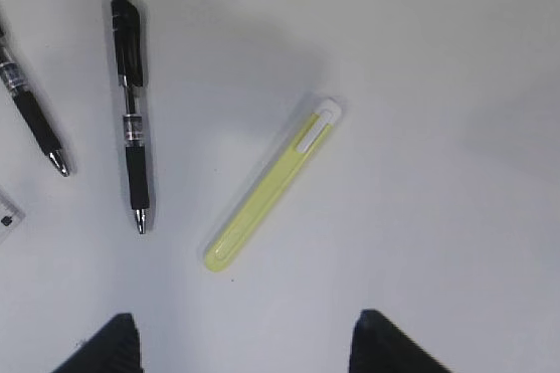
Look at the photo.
How far forward must the end effector still travel before its fingertips draw even with the yellow-green knife at (272, 186) in m? Roughly is fine. 0.19 m
What's the sideways correction so the jaws line up with the yellow-green knife at (272, 186) in m? Roughly is fine. 0.02 m to the right
